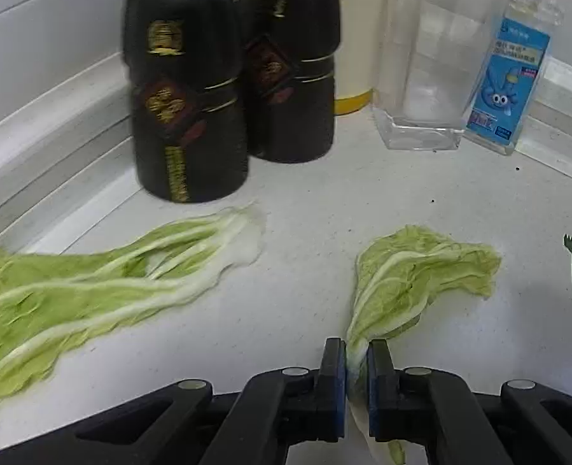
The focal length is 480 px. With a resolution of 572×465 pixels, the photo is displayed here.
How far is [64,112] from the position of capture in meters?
0.202

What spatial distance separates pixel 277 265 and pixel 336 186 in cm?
6.1

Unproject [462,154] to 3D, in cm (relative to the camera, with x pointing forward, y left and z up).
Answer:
(27.2, -10.6, 4.8)

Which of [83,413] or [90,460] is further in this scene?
[83,413]

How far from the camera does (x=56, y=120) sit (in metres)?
0.199

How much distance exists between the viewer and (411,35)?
242 millimetres

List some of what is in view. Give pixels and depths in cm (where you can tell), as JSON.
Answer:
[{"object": "glass", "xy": [436, 57]}, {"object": "small leaf", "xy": [413, 279], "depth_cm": 16.7}, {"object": "counter", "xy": [294, 203], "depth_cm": 23.8}, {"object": "long leaf", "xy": [60, 291], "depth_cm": 18.4}]

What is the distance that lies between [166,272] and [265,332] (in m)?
0.050

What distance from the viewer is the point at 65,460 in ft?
0.216

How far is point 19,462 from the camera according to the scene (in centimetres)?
6.3

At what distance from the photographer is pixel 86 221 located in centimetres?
22.5

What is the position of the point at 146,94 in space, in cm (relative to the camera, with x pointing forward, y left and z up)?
(19.8, 6.4, 6.0)

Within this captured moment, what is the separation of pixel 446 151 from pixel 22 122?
235mm

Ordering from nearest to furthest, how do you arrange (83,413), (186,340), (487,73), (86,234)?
(83,413), (186,340), (86,234), (487,73)

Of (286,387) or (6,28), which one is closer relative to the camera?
(286,387)

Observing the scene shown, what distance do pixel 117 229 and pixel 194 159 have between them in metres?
0.052

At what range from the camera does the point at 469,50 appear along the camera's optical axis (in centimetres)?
23.8

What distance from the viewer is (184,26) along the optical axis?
0.176 m
